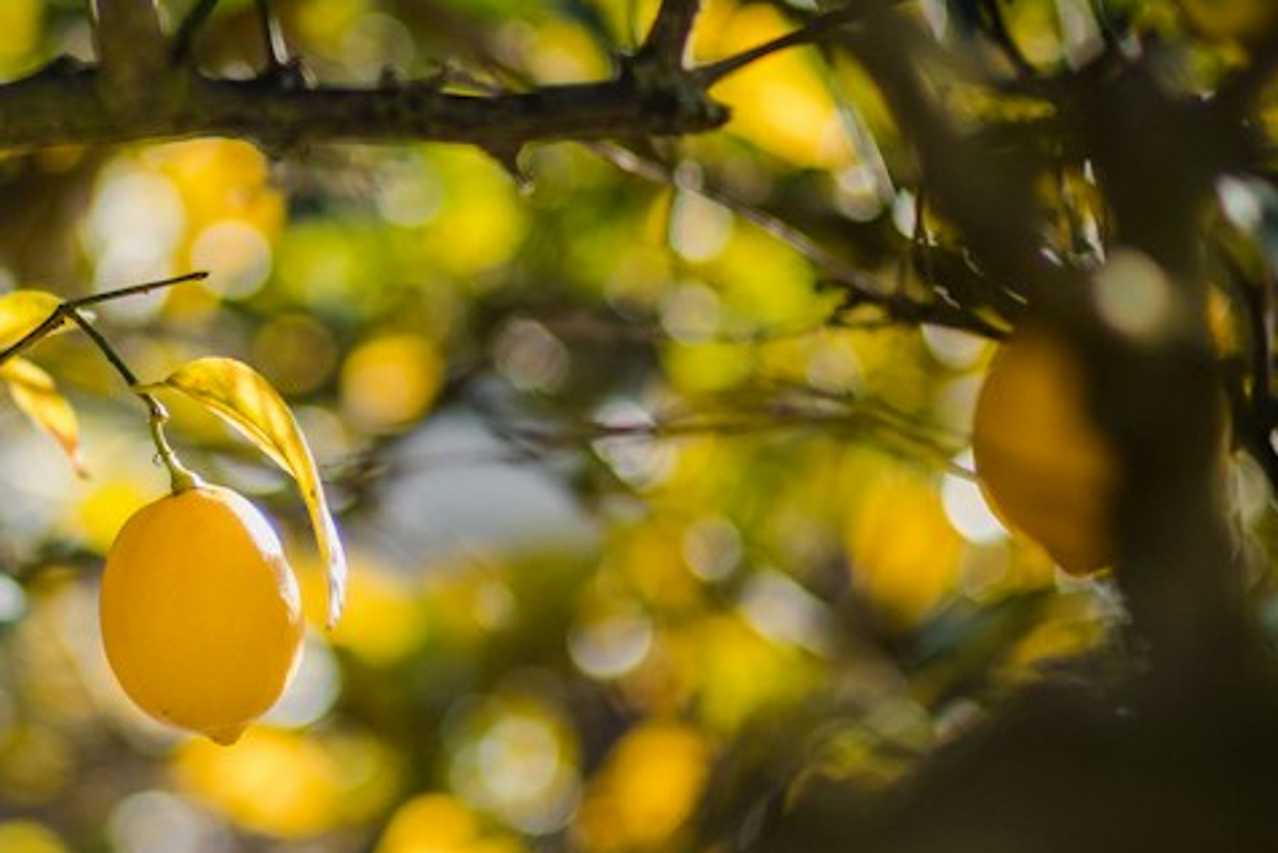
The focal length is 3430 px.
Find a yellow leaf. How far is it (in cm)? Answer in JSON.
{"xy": [274, 445], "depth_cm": 92.8}
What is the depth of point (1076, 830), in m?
0.540
